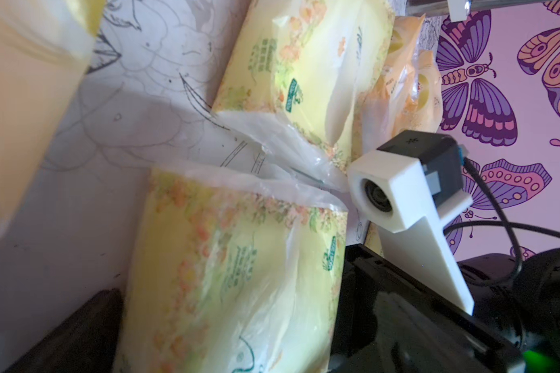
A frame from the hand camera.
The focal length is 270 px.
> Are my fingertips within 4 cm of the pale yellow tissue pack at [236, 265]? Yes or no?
yes
